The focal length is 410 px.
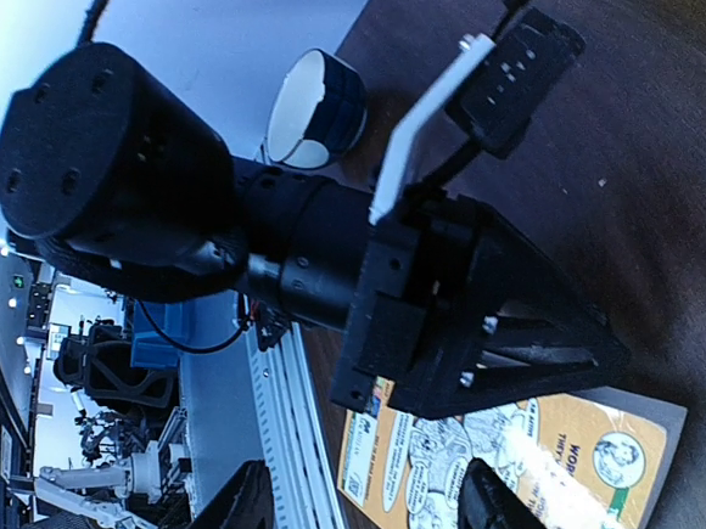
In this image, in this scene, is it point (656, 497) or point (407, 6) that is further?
point (407, 6)

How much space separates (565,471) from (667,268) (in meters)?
0.095

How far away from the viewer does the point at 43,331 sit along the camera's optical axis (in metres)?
3.049

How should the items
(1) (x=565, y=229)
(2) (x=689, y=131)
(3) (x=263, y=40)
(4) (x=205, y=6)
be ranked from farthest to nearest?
(3) (x=263, y=40)
(4) (x=205, y=6)
(1) (x=565, y=229)
(2) (x=689, y=131)

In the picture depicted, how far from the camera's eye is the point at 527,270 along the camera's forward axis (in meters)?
0.117

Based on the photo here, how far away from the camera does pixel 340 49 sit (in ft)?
1.478

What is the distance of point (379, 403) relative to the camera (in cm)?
24.7

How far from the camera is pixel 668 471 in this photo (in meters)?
0.120

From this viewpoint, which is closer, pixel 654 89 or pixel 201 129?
pixel 201 129

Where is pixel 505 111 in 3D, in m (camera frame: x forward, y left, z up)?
(0.118, -0.048, 0.048)

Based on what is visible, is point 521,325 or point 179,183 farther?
point 521,325

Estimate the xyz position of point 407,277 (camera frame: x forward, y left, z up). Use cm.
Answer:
(11.2, -1.5, -0.4)

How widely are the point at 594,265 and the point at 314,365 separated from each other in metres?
0.266

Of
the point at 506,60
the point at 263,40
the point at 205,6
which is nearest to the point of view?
the point at 506,60

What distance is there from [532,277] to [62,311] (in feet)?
13.171

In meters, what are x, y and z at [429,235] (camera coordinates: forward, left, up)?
(0.124, -0.023, 0.009)

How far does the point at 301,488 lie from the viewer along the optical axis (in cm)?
35.3

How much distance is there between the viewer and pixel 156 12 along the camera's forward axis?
39.5 centimetres

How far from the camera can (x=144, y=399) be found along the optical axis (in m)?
2.131

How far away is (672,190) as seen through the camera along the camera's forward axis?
0.141 meters

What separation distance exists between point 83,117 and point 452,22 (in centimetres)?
29.2

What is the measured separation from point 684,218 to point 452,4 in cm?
25.3

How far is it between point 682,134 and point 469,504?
17.4 cm
